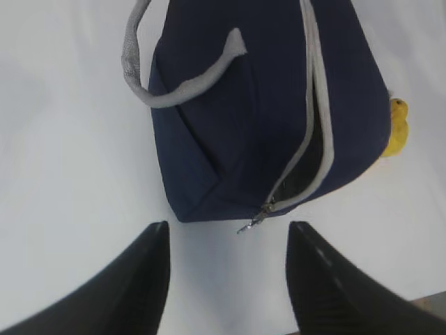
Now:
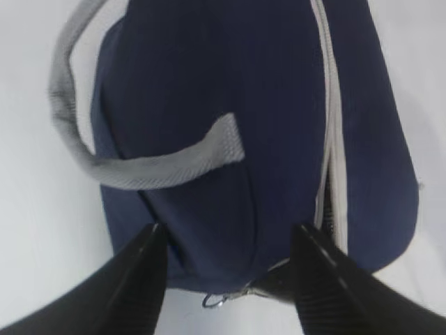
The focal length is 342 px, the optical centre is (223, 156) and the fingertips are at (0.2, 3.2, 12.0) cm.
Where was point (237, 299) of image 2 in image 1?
[262, 222]
